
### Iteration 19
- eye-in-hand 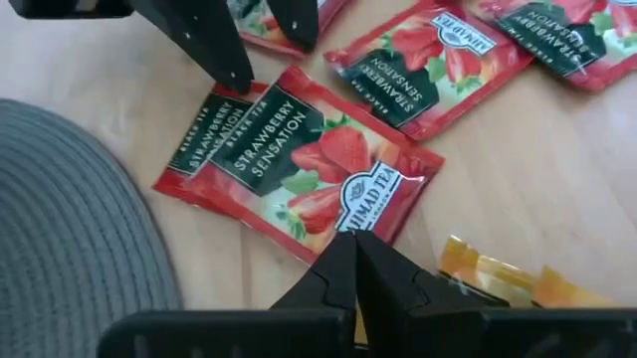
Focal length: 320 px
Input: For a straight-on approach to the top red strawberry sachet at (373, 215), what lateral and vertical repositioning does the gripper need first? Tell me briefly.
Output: 0.9 centimeters right and 0.4 centimeters up.

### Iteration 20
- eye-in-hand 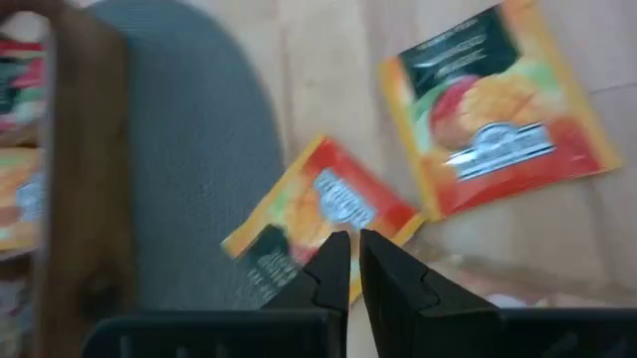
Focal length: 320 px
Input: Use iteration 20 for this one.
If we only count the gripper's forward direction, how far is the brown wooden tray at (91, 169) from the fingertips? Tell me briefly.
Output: 8.9 centimeters.

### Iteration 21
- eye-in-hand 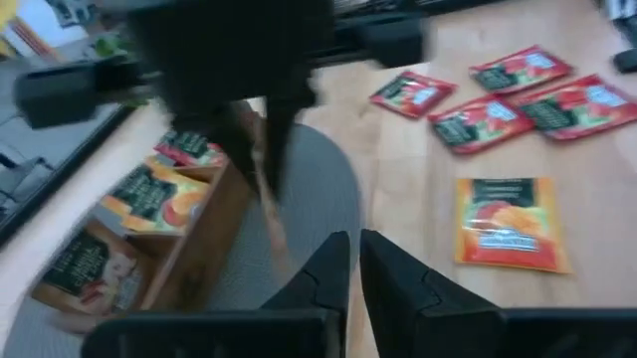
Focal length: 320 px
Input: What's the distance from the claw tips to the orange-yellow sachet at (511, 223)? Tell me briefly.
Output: 16.4 centimeters from the fingertips.

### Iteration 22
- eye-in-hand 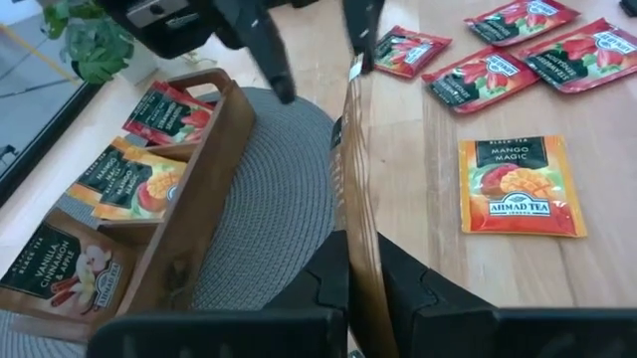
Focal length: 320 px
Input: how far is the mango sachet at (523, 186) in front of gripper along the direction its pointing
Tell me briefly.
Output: The mango sachet at (523, 186): 9.4 centimeters.

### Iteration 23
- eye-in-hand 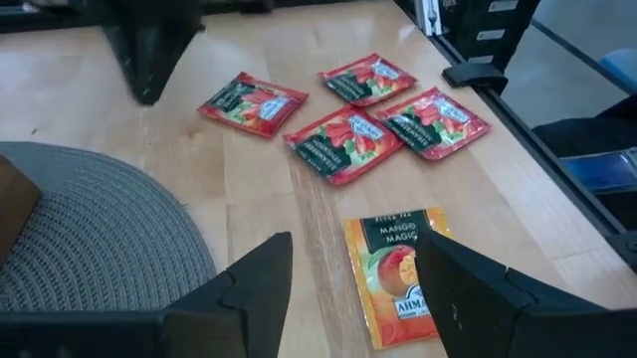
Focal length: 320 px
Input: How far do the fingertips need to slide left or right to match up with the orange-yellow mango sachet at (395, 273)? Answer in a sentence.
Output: I'd say 3.1 centimeters right.

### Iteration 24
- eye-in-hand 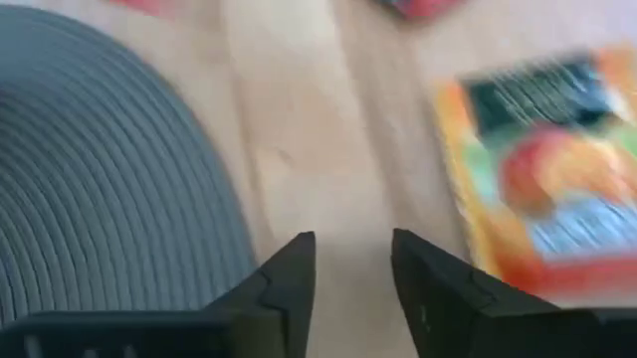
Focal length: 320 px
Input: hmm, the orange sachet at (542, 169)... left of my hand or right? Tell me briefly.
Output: Going by the photo, right.
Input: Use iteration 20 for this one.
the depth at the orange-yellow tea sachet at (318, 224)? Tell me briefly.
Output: 14.8 centimeters or so.
